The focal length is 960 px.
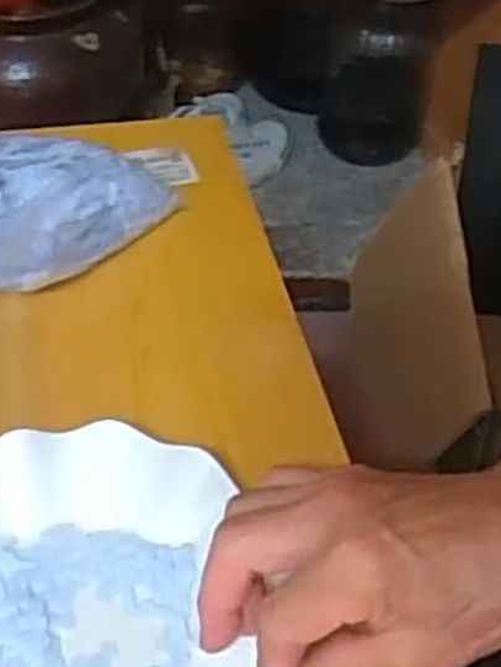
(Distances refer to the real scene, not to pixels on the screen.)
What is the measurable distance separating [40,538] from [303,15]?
1.09 metres

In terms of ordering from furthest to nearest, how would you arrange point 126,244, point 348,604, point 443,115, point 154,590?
1. point 443,115
2. point 126,244
3. point 154,590
4. point 348,604

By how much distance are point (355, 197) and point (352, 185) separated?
0.04 m

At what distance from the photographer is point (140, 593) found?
1.487 ft

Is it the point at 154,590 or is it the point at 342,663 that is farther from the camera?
the point at 154,590

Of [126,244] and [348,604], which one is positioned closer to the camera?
[348,604]

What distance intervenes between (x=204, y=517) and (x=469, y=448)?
0.20 m

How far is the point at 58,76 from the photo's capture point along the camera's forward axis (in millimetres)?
1205

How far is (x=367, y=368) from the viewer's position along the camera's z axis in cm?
71.0

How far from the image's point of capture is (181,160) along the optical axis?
69.5 centimetres

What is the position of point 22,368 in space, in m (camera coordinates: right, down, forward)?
(-0.133, 0.019, 0.568)

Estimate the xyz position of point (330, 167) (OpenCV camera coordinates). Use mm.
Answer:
(122, -254, 1453)

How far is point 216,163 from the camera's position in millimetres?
699

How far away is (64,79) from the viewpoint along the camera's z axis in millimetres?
1214

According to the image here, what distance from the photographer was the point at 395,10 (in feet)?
4.28

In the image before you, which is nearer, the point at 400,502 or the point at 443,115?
the point at 400,502

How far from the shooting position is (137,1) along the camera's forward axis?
54.80 inches

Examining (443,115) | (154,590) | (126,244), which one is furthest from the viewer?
(443,115)

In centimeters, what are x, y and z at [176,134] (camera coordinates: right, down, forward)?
(-5.6, -15.1, 71.5)

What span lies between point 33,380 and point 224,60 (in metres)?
1.08

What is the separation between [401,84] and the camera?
1363mm

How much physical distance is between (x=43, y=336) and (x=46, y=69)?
0.72m

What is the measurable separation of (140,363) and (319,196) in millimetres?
871
